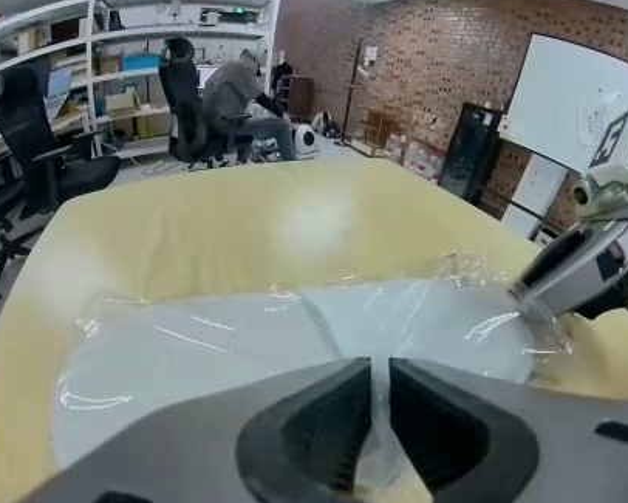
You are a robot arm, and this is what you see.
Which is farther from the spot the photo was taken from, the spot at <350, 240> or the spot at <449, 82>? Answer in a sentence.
It's the spot at <449, 82>.
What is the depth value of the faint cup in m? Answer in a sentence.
I can't spot any faint cup.
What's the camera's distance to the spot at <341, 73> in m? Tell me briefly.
Close to 3.68 metres.
